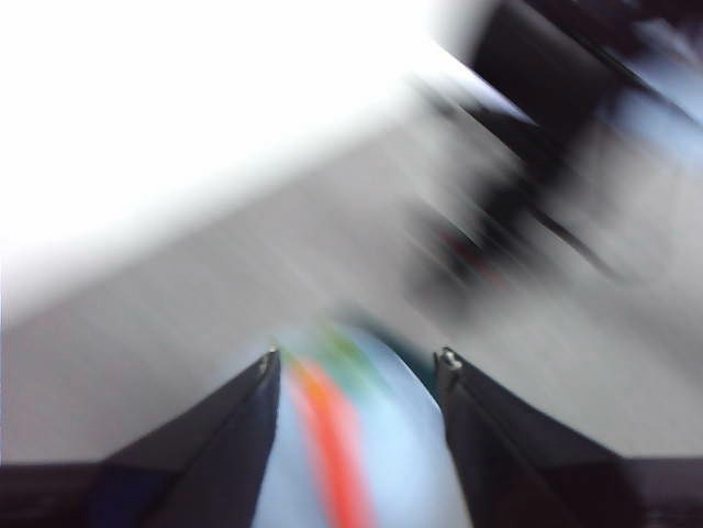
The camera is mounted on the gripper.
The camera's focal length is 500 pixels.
(1) Which of the spot at pixel x=382, y=306 and the spot at pixel x=325, y=29 is the camera farther from?
Solution: The spot at pixel x=325, y=29
(2) hey which is further back, the spot at pixel x=263, y=277 or the spot at pixel x=466, y=338
Solution: The spot at pixel x=263, y=277
(3) What's the distance from my viewpoint to the spot at pixel x=400, y=238? No need to be exact.
Solution: 25 in
(4) Give me the depth of the spot at pixel x=392, y=358. No need to be exact.
Solution: 20 in
(5) What's the depth of the spot at pixel x=202, y=328 in this frame? No need to be exact.
Solution: 21 in
(6) How far is the spot at pixel x=392, y=358 from the spot at pixel x=202, y=328? No need to be exact.
Solution: 8 in
